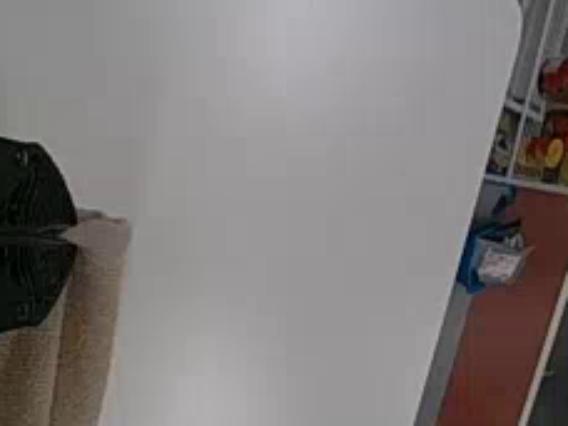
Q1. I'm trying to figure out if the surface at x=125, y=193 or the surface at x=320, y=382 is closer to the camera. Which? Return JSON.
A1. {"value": "surface at x=125, y=193"}

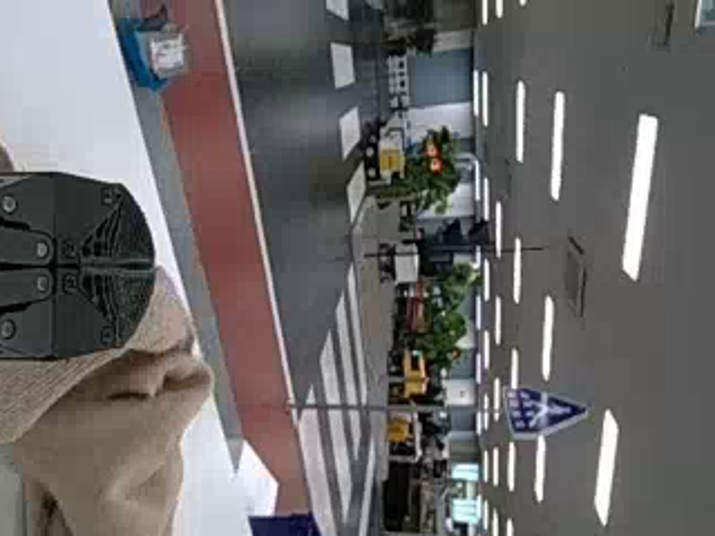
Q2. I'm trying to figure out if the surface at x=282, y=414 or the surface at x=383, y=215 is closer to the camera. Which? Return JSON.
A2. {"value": "surface at x=282, y=414"}

